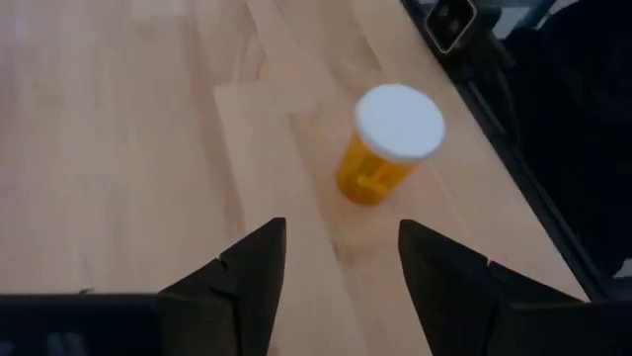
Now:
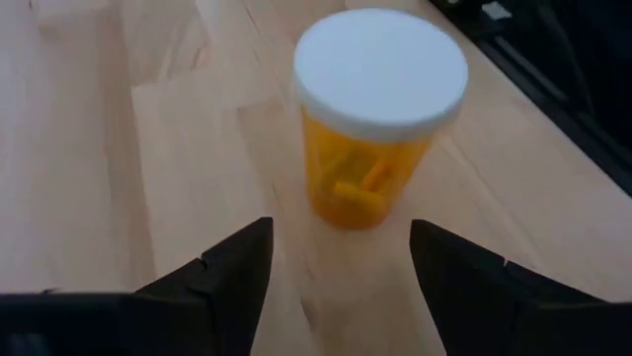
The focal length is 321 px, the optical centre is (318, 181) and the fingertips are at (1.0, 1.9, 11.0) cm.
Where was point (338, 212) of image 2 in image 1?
[357, 193]
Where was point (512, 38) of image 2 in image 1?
[478, 85]
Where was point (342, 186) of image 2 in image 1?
[362, 178]
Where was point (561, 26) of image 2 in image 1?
[510, 87]
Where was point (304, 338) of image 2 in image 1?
[333, 266]
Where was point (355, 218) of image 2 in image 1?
[367, 198]
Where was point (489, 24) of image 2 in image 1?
[465, 72]
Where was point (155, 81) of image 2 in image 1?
[230, 83]
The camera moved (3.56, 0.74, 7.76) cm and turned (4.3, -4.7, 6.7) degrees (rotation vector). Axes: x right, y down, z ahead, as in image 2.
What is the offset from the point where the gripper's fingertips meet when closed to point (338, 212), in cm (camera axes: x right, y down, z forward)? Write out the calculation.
Match in image 1: (357, 193)
Lens distortion: small
Corrected for the turn = (357, 193) rotated by (-4.3, 4.7, -6.7) degrees = (387, 211)
Disparity in x = 387 − 338 = 49 px
Pixels from centre = 387 − 318 = 69 px
Depth = (focal length × move right − pixels from centre × move ahead) / disparity = (321 × 3.56 − 69 × 7.76) / 49 = (1142.76 − 535.44) / 49 = 607.32 / 49 = 12.4 cm
Right of the camera = (x − centre x) × depth / focal length = (338 − 318) × 12.4 / 321 = 0.8 cm
Down from the camera = (y − centre y) × depth / focal length = (212 − 181) × 12.4 / 321 = 1.2 cm
Offset = (right, down, depth) − fingertips = (0.8, 1.2, 12.4) − (1.0, 1.9, 11.0) = (-0.2, -0.7, 1.4) cm
Is that point where the fingertips would close? no
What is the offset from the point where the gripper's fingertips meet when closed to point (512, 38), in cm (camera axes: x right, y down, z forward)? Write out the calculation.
Match in image 1: (478, 85)
Lens distortion: small
Corrected for the turn = (478, 85) rotated by (-4.3, 4.7, -6.7) degrees = (497, 87)
Disparity in y = 87 − 38 = 49 px
Pixels from centre = 87 − 181 = -94 px
Depth = (focal length × move down − pixels from centre × move ahead) / disparity = (321 × 0.74 − (-94) × 7.76) / 49 = (237.54 − (-729.44)) / 49 = 966.98 / 49 = 19.7 cm
Right of the camera ≈ 12.1 cm
Down from the camera ≈ -8.9 cm
Offset = (right, down, depth) − fingertips = (12.1, -8.9, 19.7) − (1.0, 1.9, 11.0) = (11.1, -10.8, 8.7) cm
Is that point where the fingertips would close? no
